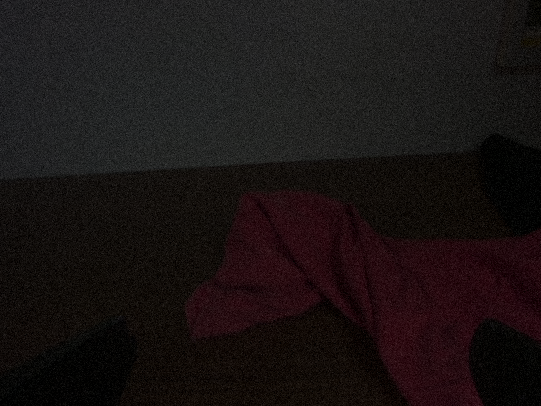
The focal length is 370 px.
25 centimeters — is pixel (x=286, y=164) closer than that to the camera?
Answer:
No.
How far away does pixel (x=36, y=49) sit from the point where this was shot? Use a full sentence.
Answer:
From the look of it, pixel (x=36, y=49) is 55.5 centimeters from the camera.
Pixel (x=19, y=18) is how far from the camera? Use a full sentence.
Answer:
From the lens, pixel (x=19, y=18) is about 53.7 centimeters away.
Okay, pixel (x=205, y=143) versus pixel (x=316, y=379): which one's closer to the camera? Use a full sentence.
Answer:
The nearer to the camera, of pixel (x=205, y=143) and pixel (x=316, y=379), is pixel (x=316, y=379).
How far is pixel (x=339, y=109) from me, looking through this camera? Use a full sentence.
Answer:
The distance from the camera to pixel (x=339, y=109) comes out to 58.3 centimeters.
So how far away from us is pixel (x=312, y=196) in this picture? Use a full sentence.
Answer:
Pixel (x=312, y=196) appears at a camera distance of 38.4 centimeters.
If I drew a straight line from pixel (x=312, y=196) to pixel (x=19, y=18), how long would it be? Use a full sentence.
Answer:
As the crow flies, pixel (x=312, y=196) to pixel (x=19, y=18) is 49.1 centimeters.
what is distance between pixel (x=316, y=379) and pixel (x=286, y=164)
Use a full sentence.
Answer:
As the crow flies, pixel (x=316, y=379) to pixel (x=286, y=164) is 40.3 centimeters.
